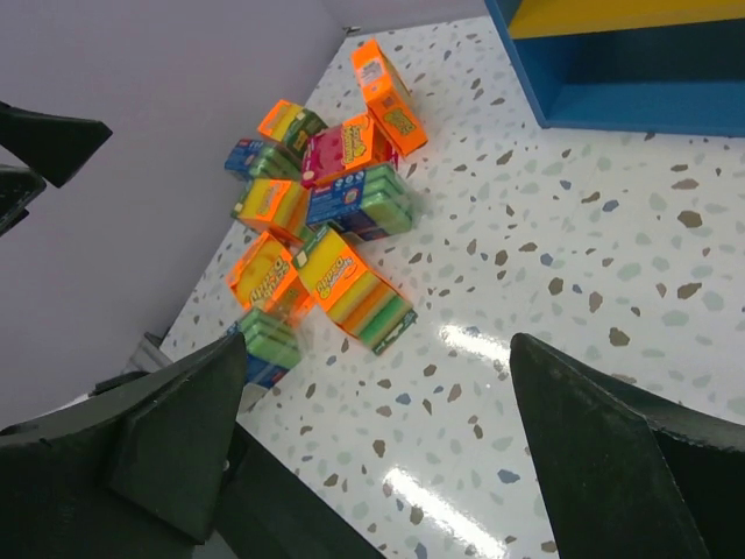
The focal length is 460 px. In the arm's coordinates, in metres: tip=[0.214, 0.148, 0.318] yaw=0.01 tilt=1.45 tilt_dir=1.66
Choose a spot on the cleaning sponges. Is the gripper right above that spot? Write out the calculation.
Cleaning sponges: at (350, 280)
Where the gripper would land: (590, 472)
Error right in the picture ≈ -0.193 m
Error up in the picture ≈ 0.211 m
Picture right, in the arm's axes = (cos(yaw), sin(yaw)) = (cos(0.01), sin(0.01)) = (1.000, 0.010)
Picture up, in the arm's axes = (-sin(yaw), cos(yaw)) = (-0.010, 1.000)
Move = error right × picture right + error up × picture up = -0.193 × (1.000, 0.010) + 0.211 × (-0.010, 1.000) = (-0.195, 0.209) m
Goal = tip + move = (0.214, 0.148) + (-0.195, 0.209) = (0.019, 0.357) m
Distance to move = √((-0.195)² + 0.209²) = 0.286 m
Lined up (within 0.02 m)? 0.286 ≥ 0.02, so no
